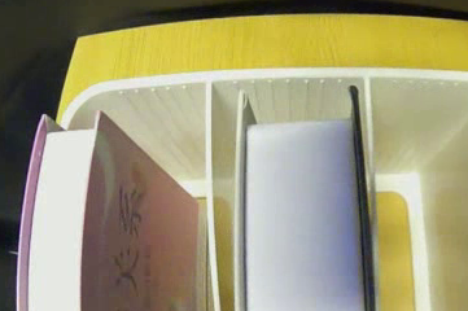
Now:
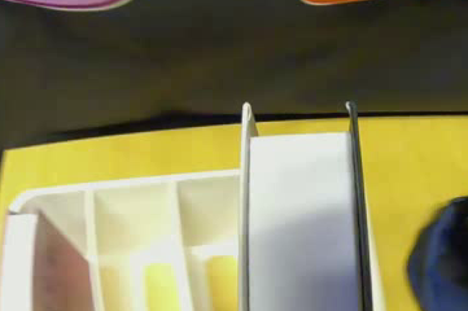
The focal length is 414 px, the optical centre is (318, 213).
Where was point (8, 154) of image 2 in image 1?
[80, 42]
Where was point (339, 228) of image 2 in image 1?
moved
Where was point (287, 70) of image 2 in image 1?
out of view
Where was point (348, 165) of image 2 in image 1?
moved
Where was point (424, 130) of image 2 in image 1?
out of view
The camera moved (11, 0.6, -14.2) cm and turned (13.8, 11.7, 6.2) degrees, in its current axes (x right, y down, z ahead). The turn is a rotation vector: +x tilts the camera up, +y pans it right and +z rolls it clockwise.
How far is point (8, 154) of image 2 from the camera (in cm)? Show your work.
In image 1: (80, 42)
Lens distortion: too large to triangulate
Estimated depth ≈ 50.8 cm
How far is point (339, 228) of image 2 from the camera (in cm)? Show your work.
In image 1: it moved, so can't triangulate
Estimated depth ≈ 11.7 cm
